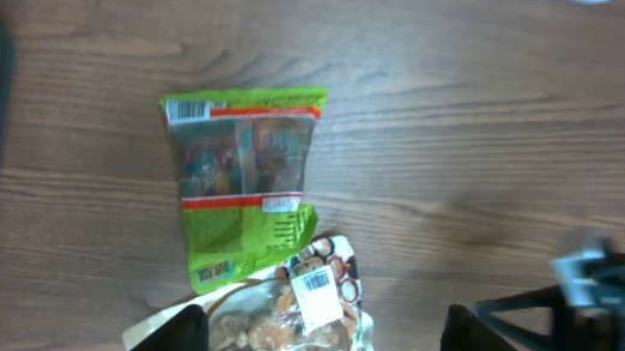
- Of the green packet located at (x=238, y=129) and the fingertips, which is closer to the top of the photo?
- the green packet located at (x=238, y=129)
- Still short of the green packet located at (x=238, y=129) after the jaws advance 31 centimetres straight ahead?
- no
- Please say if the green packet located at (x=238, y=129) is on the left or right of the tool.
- left
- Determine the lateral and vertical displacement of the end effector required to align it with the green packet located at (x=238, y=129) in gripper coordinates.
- left by 6.6 centimetres and down by 2.6 centimetres
